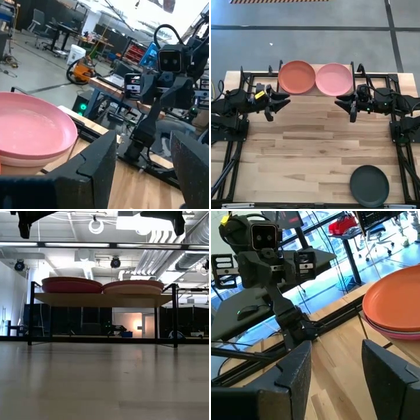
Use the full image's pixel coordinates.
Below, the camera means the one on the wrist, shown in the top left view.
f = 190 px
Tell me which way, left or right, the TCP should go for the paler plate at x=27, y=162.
Left.
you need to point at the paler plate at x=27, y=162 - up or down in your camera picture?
Down.
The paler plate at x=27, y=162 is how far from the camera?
28.7 centimeters.
